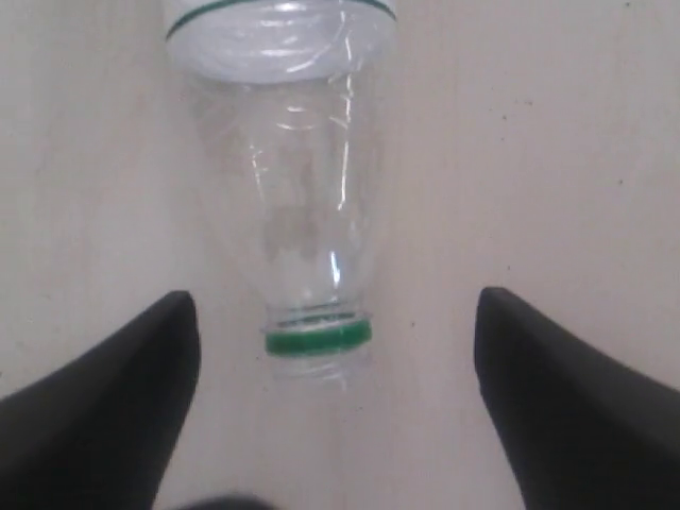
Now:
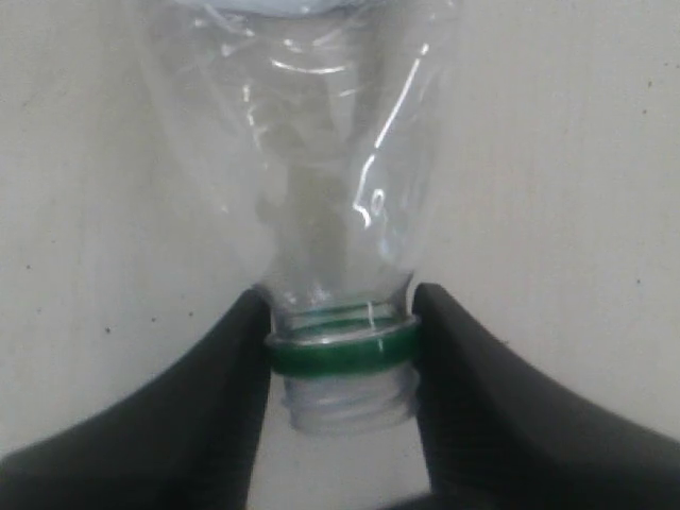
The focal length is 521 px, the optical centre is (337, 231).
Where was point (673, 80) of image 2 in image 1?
[526, 125]
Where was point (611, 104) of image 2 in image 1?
[481, 148]
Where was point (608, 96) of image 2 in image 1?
[478, 142]
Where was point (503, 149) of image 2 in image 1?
[403, 188]
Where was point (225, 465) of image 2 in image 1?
on the gripper
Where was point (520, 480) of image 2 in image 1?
on the gripper
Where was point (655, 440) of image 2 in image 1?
on the gripper
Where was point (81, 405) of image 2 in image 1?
hidden
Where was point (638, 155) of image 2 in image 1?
[504, 184]
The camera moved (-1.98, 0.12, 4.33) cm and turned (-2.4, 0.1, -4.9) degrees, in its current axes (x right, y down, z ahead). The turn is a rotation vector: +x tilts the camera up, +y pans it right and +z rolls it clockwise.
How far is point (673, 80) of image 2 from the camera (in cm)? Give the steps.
Match in image 1: (526, 125)
Lens distortion: small
Without the rotation = (526, 125) rotated by (2.4, -0.1, 4.9) degrees = (536, 119)
Disparity in x = 536 − 673 = -137 px
Pixels from centre = 536 − 337 = 199 px
Depth = (focal length × move right − pixels from centre × move ahead) / disparity = (521 × (-1.98) − 199 × 4.33) / (-137) = (-1031.58 − 861.67) / (-137) = -1893.25 / (-137) = 13.8 cm
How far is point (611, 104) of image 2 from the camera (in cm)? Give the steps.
Match in image 1: (481, 148)
Lens distortion: small
Without the rotation = (481, 148) rotated by (2.4, -0.1, 4.9) degrees = (489, 138)
Disparity in x = 489 − 611 = -122 px
Pixels from centre = 489 − 337 = 152 px
Depth = (focal length × move right − pixels from centre × move ahead) / disparity = (521 × (-1.98) − 152 × 4.33) / (-122) = (-1031.58 − 658.16) / (-122) = -1689.74 / (-122) = 13.9 cm
